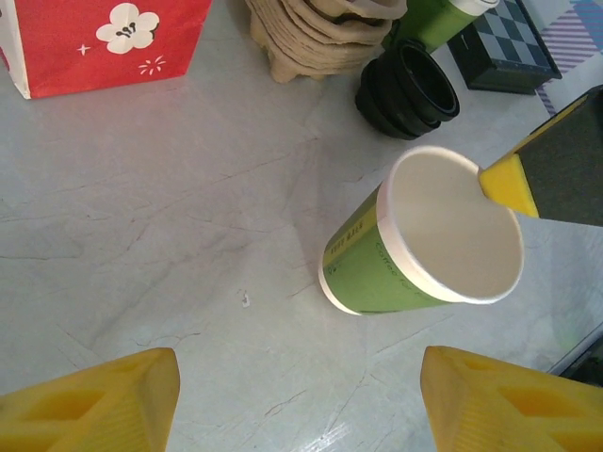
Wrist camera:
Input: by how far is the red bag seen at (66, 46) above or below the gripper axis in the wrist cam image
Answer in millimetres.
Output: Just 73 mm up.
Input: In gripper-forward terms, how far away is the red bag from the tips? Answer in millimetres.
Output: Close to 160 mm.
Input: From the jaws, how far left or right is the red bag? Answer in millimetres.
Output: Looks like 128 mm left.
